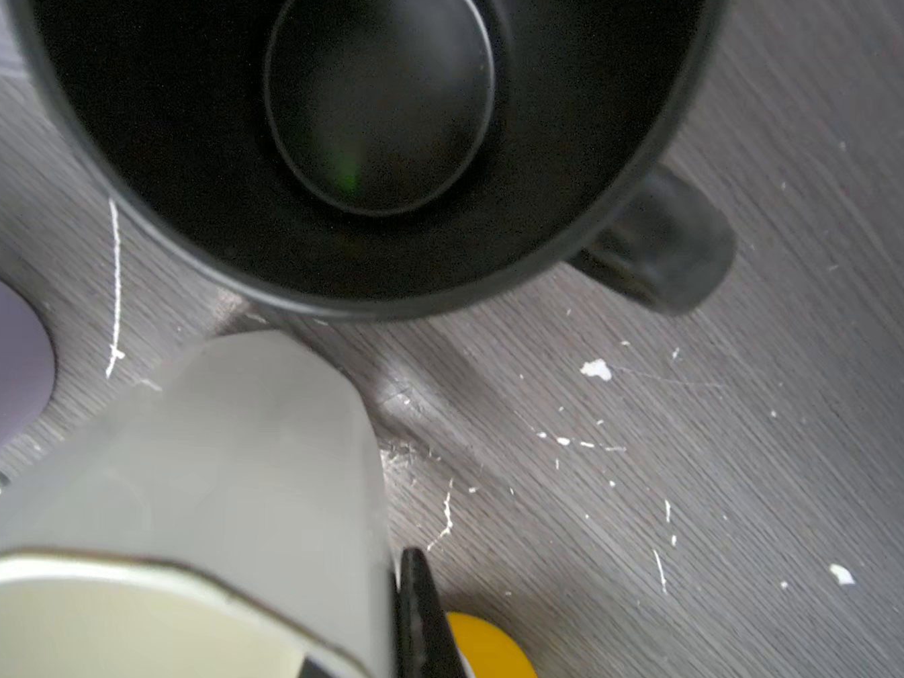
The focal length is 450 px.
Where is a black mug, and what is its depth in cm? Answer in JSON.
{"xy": [375, 100], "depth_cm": 13.7}
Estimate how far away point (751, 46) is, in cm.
13.3
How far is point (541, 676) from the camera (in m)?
0.20
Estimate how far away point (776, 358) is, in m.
0.16
